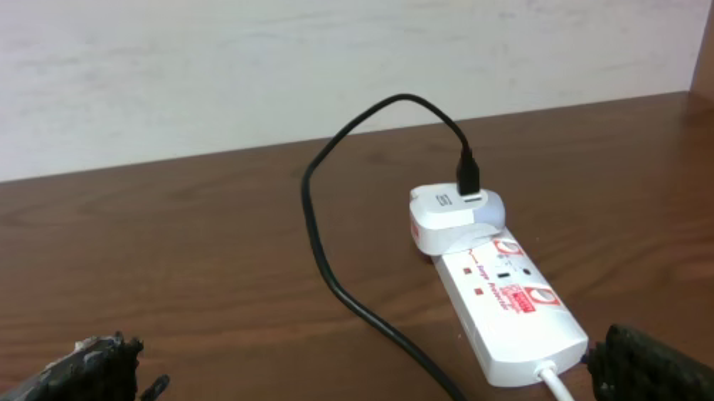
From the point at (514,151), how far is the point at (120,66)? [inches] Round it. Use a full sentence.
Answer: The real-world distance between the point at (514,151) and the point at (120,66) is approximately 19in.
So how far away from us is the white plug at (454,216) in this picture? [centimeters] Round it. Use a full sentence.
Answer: Looking through the camera, the white plug at (454,216) is about 34cm away.
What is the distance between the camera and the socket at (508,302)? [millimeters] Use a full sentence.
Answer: The socket at (508,302) lies at roughly 296mm from the camera.
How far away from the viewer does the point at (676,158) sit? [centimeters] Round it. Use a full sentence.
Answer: The distance from the camera to the point at (676,158) is 49cm.
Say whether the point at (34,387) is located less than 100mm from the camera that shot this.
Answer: yes
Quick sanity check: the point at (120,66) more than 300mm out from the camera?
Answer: yes
